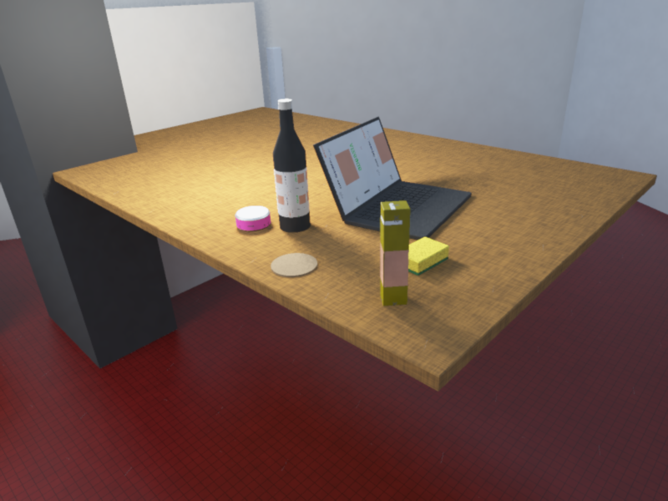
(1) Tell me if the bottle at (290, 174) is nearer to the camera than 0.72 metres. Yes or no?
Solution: no
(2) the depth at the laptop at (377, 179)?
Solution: approx. 1.3 metres
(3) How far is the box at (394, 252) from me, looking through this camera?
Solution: approx. 0.8 metres
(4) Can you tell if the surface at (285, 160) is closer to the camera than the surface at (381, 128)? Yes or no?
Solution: yes
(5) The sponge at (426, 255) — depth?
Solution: approx. 1.0 metres
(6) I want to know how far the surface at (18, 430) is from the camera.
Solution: approx. 1.8 metres
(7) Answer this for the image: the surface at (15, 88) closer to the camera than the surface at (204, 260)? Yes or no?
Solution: no
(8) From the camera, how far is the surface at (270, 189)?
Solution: approx. 1.5 metres
